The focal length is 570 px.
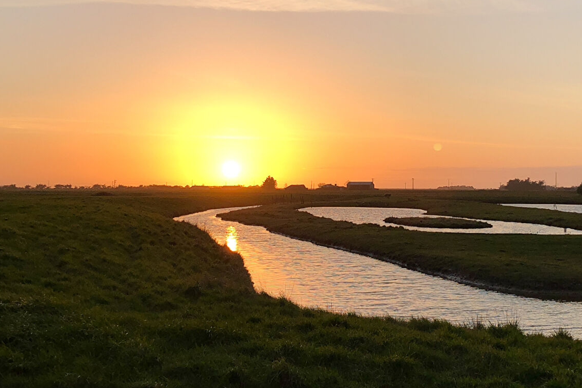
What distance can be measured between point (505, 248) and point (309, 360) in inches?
1617

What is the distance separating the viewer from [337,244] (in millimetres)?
63948

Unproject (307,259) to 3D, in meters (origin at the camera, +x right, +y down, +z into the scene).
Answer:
(1.58, 6.09, 52.82)

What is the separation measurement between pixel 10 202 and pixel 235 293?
3134cm

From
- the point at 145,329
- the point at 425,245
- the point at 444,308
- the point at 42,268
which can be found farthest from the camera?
the point at 425,245

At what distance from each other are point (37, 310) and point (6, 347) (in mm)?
2713

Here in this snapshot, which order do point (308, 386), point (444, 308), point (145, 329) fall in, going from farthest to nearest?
1. point (444, 308)
2. point (145, 329)
3. point (308, 386)

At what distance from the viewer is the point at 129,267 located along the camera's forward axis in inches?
1210

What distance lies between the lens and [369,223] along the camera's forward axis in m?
78.1

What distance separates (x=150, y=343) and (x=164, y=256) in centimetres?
2147

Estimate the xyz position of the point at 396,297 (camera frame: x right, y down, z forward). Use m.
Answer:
(6.34, 6.21, 33.67)

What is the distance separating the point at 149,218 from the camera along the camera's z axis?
52928mm

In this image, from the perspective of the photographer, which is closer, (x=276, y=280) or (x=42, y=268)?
(x=42, y=268)

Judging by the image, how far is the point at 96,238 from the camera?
116 ft

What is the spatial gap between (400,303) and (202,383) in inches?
751

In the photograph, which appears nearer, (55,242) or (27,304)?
(27,304)

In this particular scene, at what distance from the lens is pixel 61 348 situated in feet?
52.8

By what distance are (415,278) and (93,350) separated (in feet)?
96.9

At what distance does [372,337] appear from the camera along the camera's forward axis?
17.6m

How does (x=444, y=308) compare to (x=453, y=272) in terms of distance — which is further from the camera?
(x=453, y=272)

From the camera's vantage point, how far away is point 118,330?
17.5 m

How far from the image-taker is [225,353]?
16324 millimetres

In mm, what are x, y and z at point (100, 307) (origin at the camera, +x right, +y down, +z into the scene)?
(-6789, 4065, 21061)
